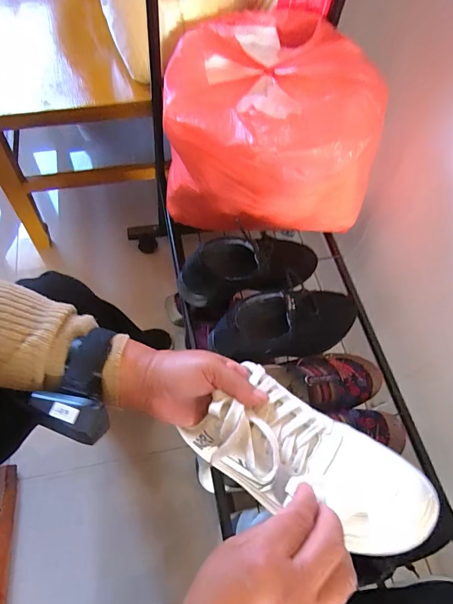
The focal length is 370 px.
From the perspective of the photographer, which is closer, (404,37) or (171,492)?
(404,37)

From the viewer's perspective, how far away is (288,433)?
31.1 cm

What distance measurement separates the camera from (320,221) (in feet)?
2.111

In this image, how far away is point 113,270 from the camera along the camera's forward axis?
1.011m

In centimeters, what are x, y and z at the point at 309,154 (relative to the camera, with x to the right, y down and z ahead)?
(10.7, -19.4, 50.3)

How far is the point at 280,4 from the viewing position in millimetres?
603

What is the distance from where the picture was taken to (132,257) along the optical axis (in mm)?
992

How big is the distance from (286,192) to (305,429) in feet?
1.200

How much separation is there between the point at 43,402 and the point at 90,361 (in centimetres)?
5.2

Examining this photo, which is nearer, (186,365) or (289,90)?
(186,365)

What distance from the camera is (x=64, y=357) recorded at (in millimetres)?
318

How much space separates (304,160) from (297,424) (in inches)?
13.88

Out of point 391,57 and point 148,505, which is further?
point 148,505

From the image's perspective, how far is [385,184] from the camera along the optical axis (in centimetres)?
76.2

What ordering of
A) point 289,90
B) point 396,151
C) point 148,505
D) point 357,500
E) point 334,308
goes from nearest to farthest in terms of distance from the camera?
point 357,500, point 289,90, point 334,308, point 396,151, point 148,505

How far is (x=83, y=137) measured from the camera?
137.2cm

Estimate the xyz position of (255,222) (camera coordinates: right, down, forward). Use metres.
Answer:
(0.049, -0.138, 0.655)

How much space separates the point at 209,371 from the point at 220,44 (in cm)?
50.2

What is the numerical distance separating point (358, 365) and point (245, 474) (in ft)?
0.960

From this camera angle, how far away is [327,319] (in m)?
0.614

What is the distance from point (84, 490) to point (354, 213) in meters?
0.859

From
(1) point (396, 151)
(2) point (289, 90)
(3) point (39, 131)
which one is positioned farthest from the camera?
(3) point (39, 131)

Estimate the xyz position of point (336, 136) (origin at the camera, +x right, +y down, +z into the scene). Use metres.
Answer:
(0.139, -0.213, 0.498)
